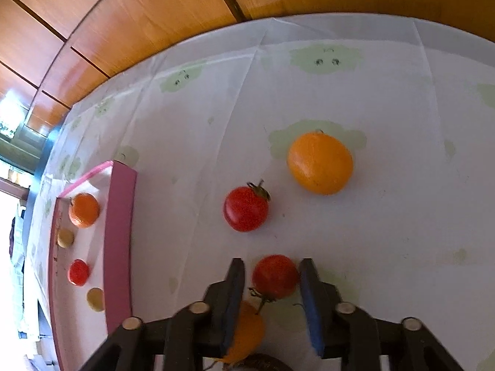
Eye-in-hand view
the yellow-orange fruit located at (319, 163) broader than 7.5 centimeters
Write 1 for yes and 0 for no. 0
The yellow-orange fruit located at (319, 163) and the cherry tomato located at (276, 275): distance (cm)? 6.3 centimeters
